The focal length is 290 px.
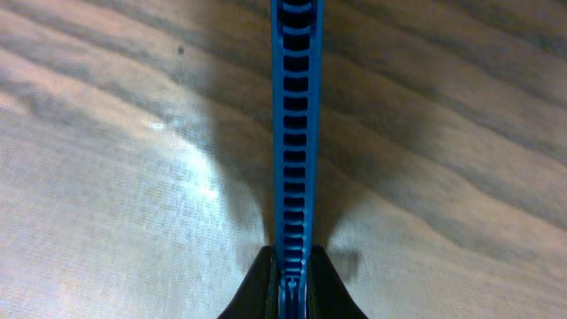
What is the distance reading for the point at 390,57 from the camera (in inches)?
2.77

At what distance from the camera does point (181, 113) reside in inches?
3.17

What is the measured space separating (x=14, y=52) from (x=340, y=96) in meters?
0.09

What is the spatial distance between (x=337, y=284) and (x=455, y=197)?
48 millimetres

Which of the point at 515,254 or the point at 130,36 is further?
the point at 515,254

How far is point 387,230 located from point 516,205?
0.126 ft

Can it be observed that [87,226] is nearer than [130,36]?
No

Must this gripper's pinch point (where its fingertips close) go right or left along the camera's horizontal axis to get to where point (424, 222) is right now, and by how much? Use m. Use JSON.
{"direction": "right", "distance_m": 0.045}

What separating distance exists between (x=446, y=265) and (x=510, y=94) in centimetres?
6.0

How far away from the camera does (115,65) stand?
0.248ft

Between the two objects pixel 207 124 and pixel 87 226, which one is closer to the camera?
pixel 207 124

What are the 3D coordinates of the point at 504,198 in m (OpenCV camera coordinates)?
(0.066, 0.012, 0.086)

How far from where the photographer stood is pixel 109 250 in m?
0.11

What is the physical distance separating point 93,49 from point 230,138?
0.04 m

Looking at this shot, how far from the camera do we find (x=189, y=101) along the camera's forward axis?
0.259 feet

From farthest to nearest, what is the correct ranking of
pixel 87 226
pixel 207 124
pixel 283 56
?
pixel 87 226 → pixel 207 124 → pixel 283 56

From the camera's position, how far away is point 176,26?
0.07 m

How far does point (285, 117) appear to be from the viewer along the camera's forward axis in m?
0.07

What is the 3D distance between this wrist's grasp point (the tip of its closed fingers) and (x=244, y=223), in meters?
0.02

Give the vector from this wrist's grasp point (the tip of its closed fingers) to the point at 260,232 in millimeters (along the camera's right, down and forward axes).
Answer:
(-8, -9, 2)

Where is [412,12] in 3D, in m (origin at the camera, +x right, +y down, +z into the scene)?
(0.029, -0.034, 0.066)

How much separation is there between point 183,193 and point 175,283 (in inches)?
1.74

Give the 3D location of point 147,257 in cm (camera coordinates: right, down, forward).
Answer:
(-5.2, 3.7, 10.7)

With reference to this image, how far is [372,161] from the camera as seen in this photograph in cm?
8.3

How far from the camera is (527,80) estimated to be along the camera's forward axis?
0.07 metres

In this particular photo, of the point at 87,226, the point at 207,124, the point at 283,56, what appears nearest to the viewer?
the point at 283,56

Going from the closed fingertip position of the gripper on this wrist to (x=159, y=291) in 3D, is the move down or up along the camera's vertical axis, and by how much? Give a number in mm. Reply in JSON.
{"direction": "down", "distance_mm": 19}
